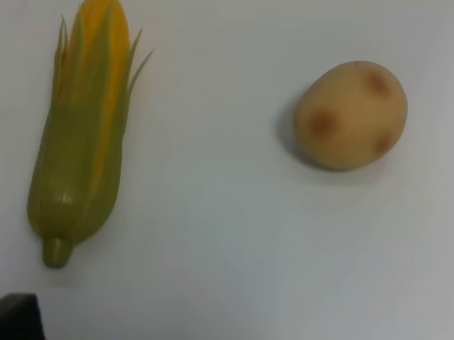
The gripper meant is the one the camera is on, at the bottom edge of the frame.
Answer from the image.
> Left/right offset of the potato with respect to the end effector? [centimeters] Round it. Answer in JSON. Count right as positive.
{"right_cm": 4}
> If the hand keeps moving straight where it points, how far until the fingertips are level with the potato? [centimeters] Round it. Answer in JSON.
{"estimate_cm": 25}
